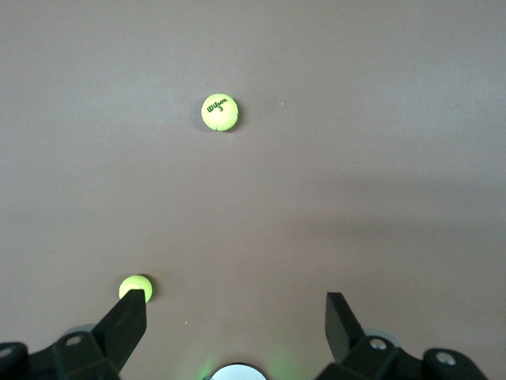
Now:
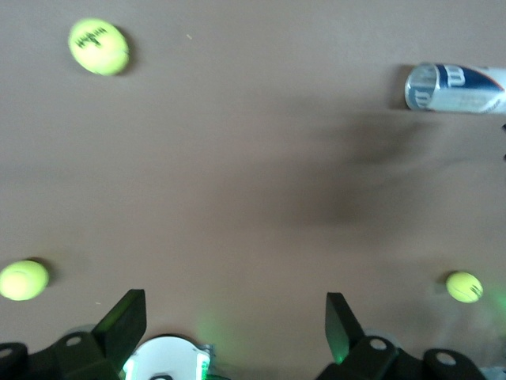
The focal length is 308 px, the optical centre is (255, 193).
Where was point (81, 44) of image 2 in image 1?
[209, 109]
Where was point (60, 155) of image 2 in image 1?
[178, 191]
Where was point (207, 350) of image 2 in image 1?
out of view
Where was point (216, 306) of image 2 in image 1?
[288, 340]
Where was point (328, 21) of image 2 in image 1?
[393, 89]
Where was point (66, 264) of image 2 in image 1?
[167, 282]
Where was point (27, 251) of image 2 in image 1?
[140, 268]
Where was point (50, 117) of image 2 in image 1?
[176, 162]
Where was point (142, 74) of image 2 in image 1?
[246, 131]
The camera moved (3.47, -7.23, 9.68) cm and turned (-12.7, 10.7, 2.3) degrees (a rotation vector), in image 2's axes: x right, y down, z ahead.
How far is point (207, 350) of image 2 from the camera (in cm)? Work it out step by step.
Same point in image 1: out of view, so can't triangulate
Depth ≈ 71.0 cm
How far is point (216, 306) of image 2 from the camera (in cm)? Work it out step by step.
Same point in image 1: (288, 340)
Lens distortion: small
Without the rotation = (288, 340) rotated by (12.7, -10.7, -2.3) degrees = (234, 262)
Shift in y = 262 - 306 = -44 px
Pixels from centre = 262 - 193 = 69 px
Depth = (focal length * move down - pixels from centre * move ahead) / shift = (308 * (-7.23) - 69 * 9.68) / (-44) = (-2226.84 - 667.92) / (-44) = -2894.76 / (-44) = 65.8 cm
